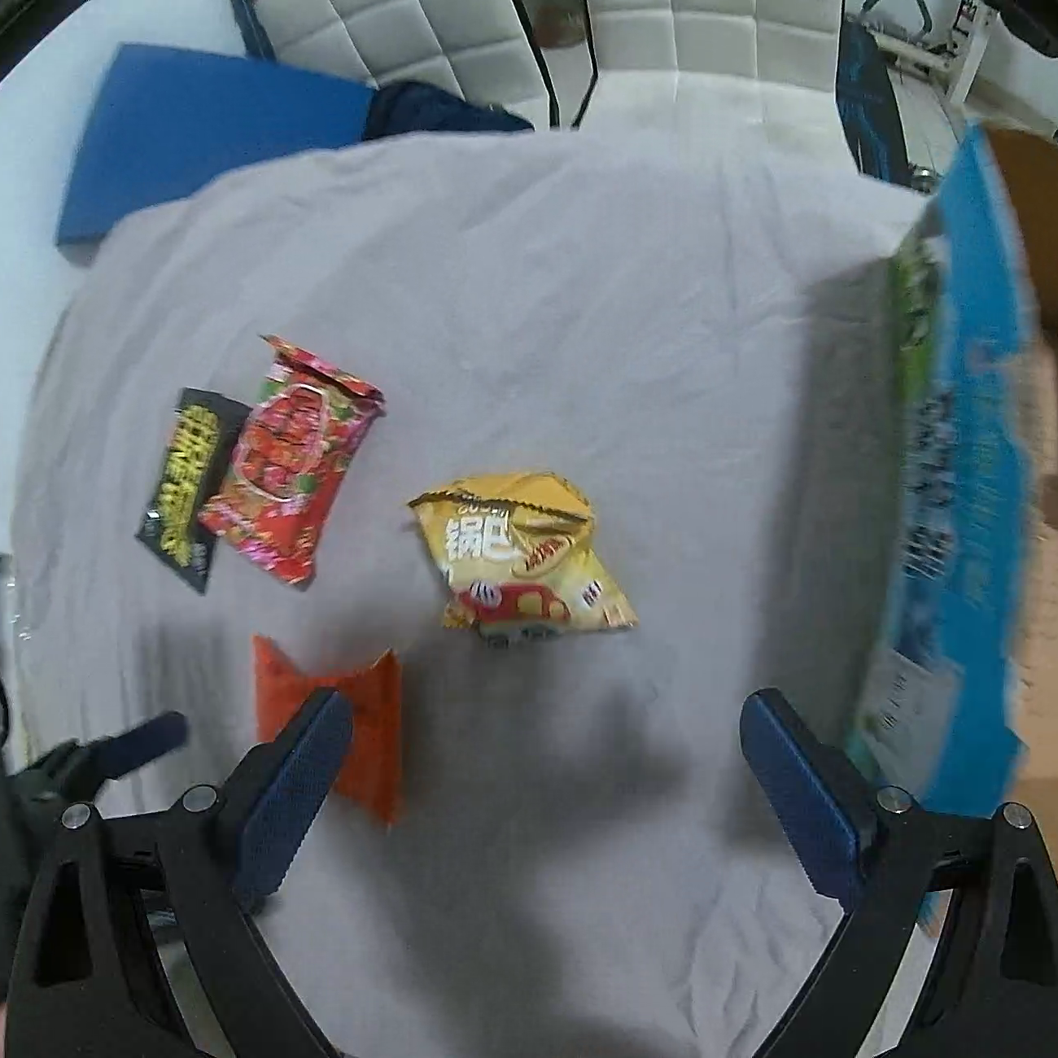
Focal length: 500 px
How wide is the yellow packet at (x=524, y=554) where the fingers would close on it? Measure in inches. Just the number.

2.3

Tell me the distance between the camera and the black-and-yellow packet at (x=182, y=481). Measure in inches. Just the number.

10.0

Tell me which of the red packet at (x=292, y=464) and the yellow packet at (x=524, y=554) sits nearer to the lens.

yellow packet

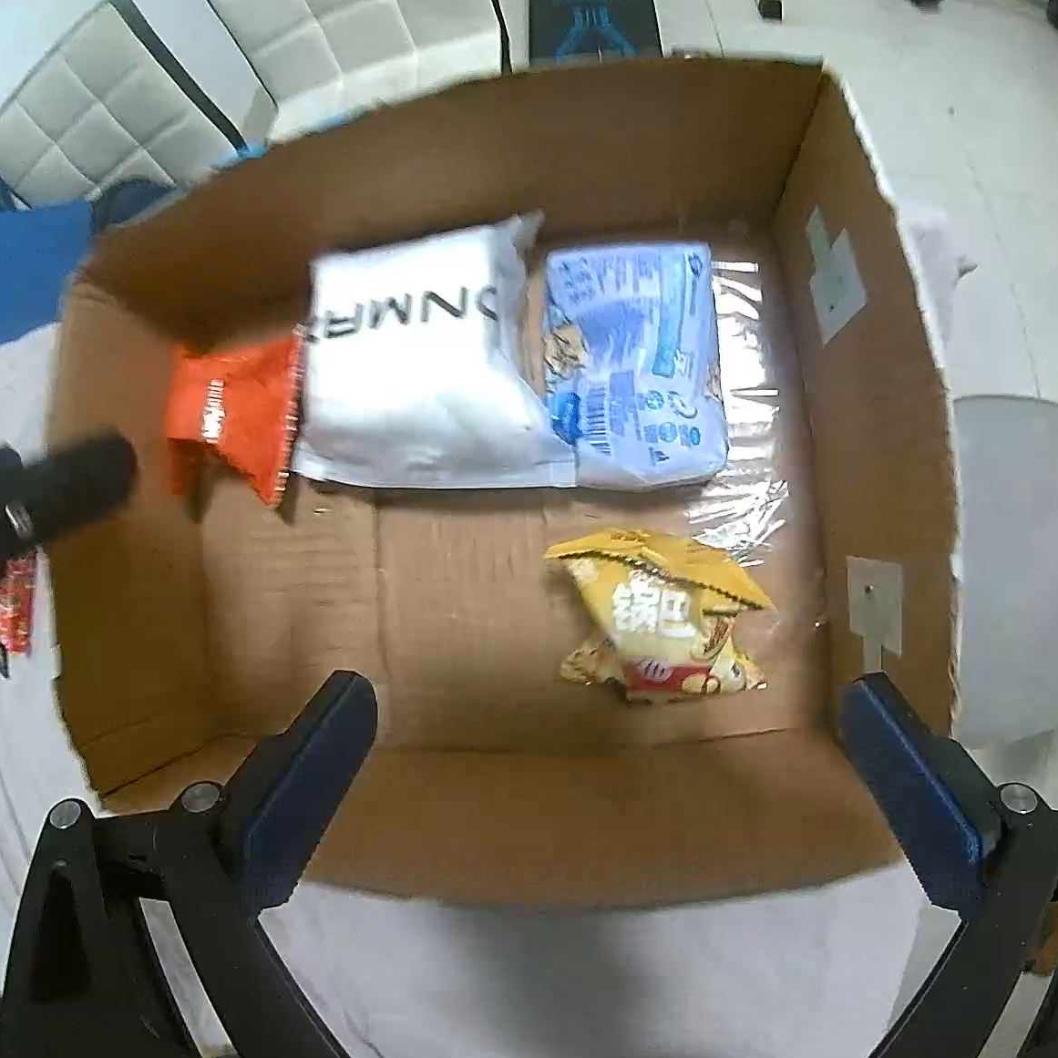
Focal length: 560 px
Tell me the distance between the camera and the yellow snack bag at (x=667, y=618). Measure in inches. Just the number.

7.1

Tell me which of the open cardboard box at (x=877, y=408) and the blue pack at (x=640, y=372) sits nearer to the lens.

open cardboard box

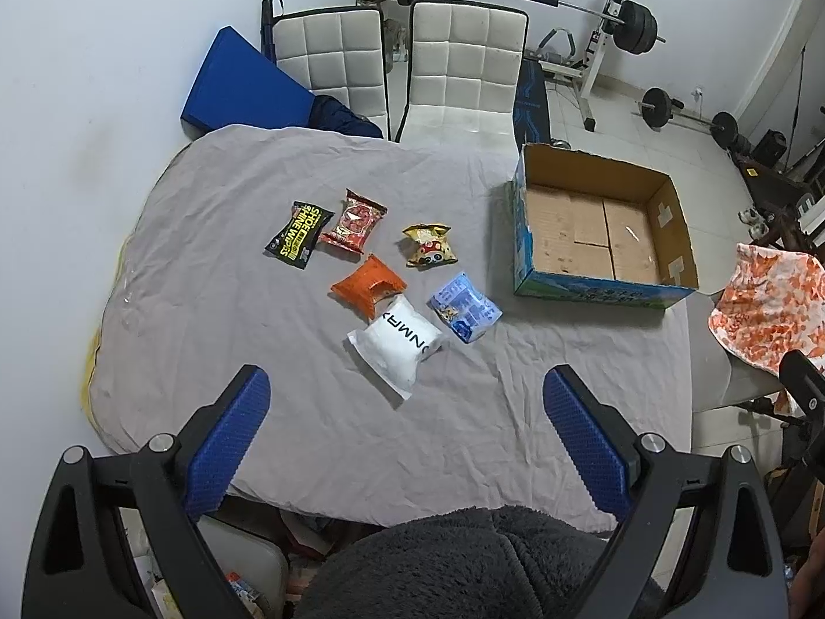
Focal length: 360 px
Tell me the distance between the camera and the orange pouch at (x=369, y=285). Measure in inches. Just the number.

20.9

